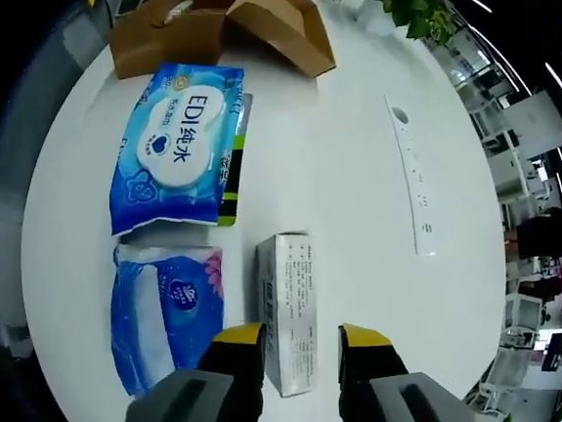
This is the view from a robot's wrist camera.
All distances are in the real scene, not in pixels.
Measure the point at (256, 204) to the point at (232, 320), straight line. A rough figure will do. 4 in
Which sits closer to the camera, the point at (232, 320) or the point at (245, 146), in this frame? the point at (232, 320)
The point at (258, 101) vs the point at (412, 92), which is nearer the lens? the point at (258, 101)
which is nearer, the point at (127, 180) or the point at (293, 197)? the point at (127, 180)
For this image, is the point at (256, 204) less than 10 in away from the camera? yes
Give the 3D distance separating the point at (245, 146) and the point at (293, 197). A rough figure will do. 3 in
